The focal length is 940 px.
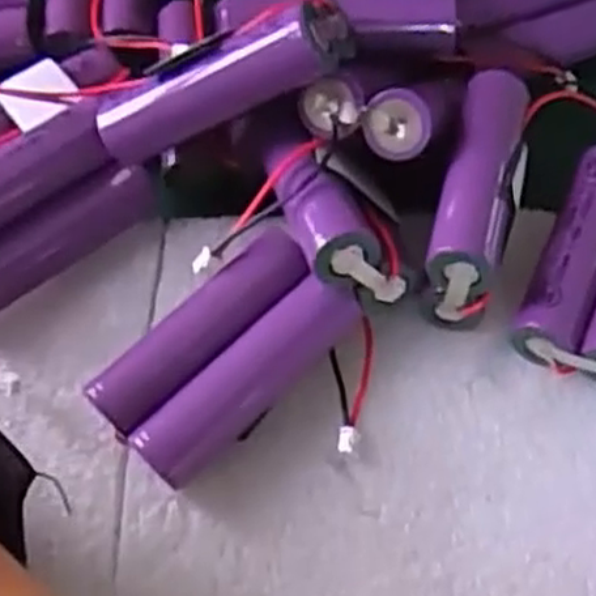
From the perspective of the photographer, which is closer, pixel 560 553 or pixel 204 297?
pixel 560 553

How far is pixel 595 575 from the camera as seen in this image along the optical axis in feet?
0.73

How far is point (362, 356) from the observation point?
0.822 feet

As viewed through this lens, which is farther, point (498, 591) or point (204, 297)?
point (204, 297)

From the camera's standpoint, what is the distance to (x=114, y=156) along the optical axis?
26.8 centimetres

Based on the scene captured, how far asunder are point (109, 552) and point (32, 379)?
53 mm

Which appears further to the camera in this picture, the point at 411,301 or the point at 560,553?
the point at 411,301

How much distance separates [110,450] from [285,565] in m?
0.05

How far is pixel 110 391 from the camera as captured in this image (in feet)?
0.79

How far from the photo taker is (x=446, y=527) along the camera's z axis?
0.23 metres

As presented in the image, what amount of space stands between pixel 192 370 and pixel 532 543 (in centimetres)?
9.6

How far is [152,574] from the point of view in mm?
234

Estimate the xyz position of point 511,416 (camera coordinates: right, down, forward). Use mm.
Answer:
(56, 31, 243)

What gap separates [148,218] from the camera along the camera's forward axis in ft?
0.94

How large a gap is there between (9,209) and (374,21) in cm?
11.3

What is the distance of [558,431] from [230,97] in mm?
122

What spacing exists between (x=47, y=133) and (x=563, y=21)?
16.6 cm

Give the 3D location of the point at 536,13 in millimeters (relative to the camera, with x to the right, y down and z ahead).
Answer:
(78, -93, 303)

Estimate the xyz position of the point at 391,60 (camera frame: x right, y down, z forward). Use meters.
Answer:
(0.028, -0.069, 0.276)

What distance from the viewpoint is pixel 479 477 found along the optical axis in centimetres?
23.6

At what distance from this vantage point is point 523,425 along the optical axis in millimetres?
242
